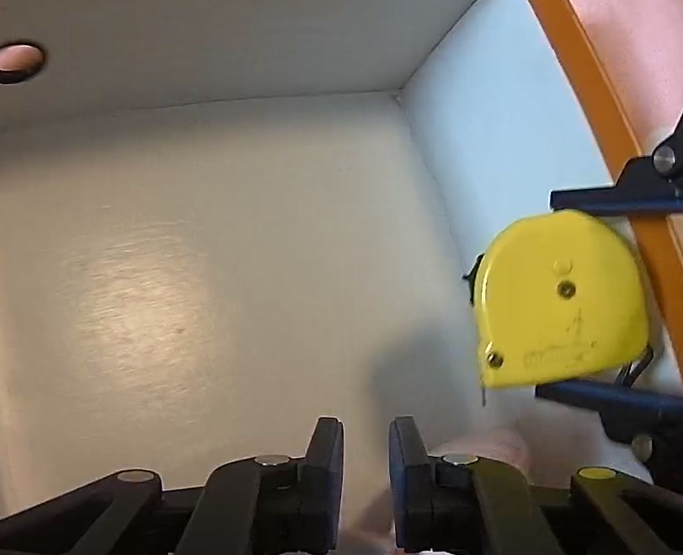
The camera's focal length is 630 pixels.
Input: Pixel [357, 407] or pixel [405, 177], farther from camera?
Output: pixel [405, 177]
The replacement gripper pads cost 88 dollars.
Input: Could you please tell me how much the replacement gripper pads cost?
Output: The replacement gripper pads cost 88 dollars.
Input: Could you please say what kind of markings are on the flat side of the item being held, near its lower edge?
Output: There are faint, worn dark markings there that are too faded to read.
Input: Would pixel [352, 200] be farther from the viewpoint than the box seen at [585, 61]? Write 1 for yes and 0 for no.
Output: 1
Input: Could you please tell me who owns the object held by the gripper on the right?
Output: Can't tell from the photo.
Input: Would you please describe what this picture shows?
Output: A black gripper on the right holds a yellow tape measure inside a pale, open box-like container, while another black gripper with its jaws apart is at the bottom.
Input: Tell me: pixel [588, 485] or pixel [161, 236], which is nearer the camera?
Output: pixel [588, 485]
